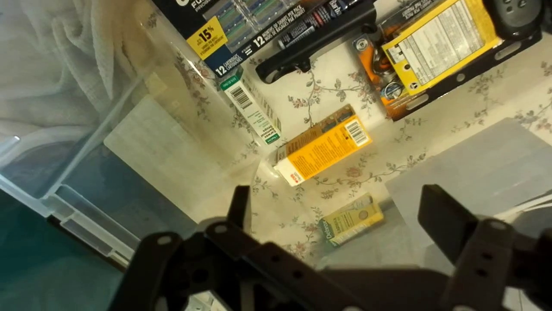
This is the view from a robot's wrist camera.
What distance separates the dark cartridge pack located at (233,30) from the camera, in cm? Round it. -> Roughly 39 cm from the viewpoint.
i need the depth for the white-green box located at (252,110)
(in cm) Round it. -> 41 cm.
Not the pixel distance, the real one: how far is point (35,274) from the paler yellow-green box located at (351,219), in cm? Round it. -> Somewhere around 43 cm.
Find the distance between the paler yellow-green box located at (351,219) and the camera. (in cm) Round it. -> 54 cm.
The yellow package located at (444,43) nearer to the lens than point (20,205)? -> No.
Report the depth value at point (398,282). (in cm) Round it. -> It's 9 cm away.
